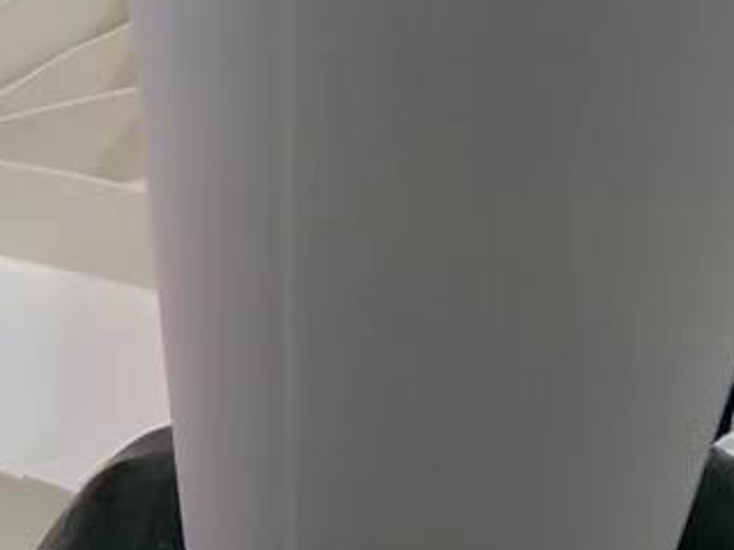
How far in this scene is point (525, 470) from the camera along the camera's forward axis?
0.167 ft

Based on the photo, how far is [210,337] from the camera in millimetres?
54

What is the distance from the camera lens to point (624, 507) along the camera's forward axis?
0.180 feet

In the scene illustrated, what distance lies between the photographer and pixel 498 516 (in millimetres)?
51

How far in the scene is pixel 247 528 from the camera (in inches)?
2.18

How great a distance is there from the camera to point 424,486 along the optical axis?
0.167 feet

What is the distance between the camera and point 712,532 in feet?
0.207

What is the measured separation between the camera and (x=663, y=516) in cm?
5.8
